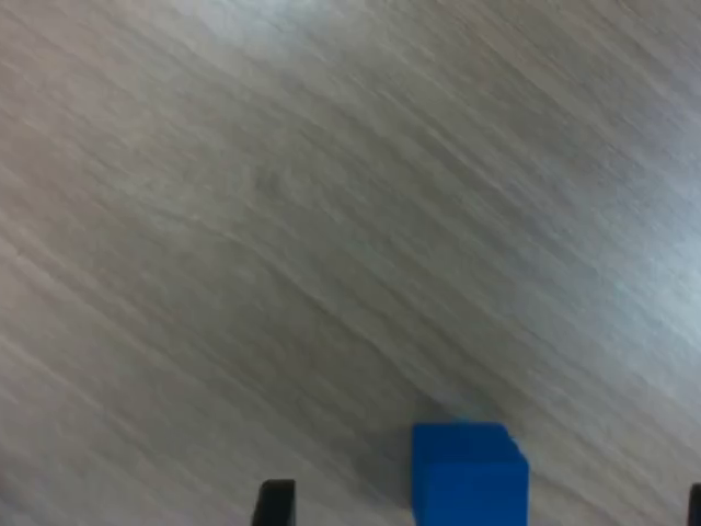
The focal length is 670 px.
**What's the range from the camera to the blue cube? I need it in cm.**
16.4

